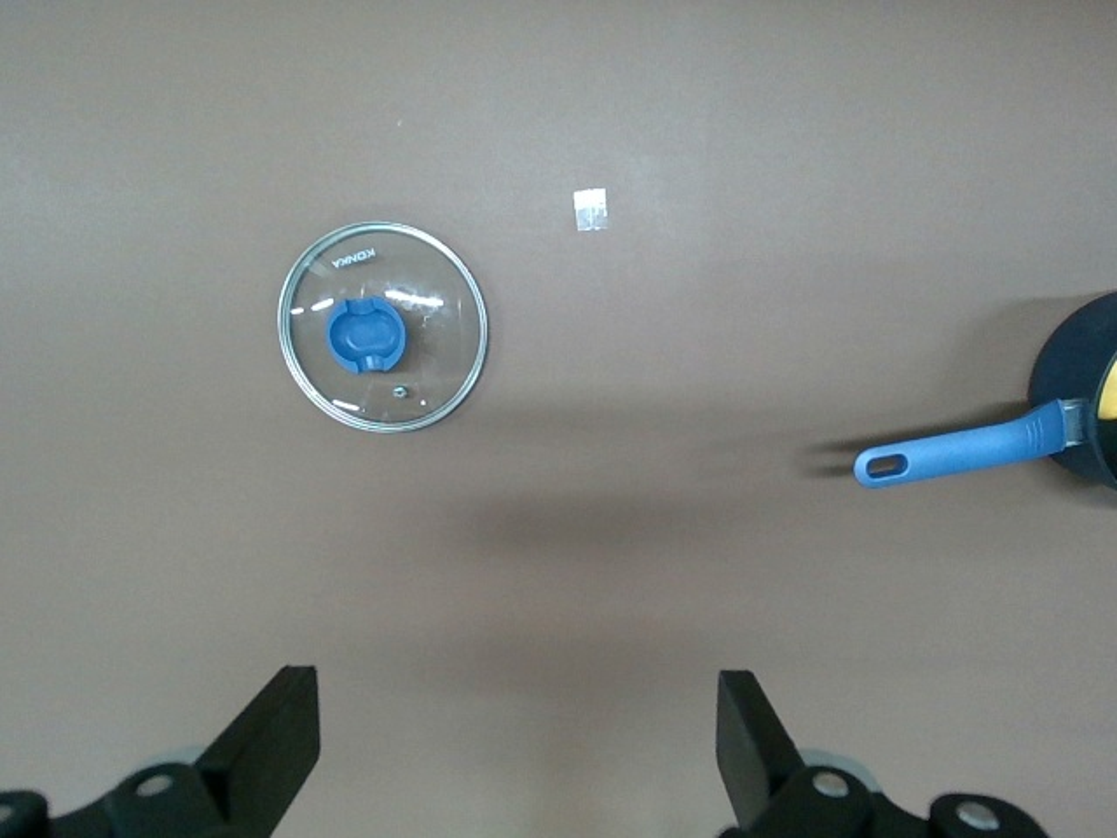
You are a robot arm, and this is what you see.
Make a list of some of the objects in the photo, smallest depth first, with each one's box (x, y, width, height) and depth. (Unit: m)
- blue saucepan: [853, 292, 264, 197], 0.495 m
- glass pot lid: [278, 222, 209, 211], 0.504 m
- small white sticker: [574, 189, 33, 43], 0.529 m

